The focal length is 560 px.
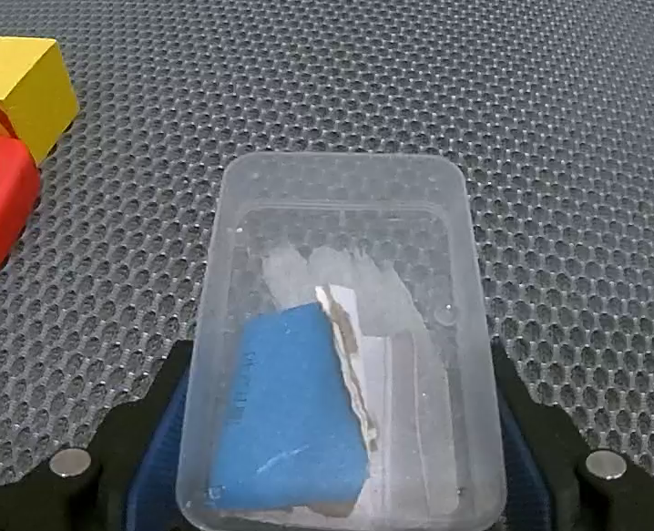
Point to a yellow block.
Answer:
(13, 95)

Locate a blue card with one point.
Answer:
[327, 361]

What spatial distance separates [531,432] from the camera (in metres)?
0.093

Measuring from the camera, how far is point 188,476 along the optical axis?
0.312ft

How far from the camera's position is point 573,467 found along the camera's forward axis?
0.084 m

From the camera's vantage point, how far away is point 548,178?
18.8cm

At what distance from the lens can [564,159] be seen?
194 millimetres

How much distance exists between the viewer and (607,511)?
0.240 feet

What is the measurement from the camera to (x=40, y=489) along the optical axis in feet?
0.246
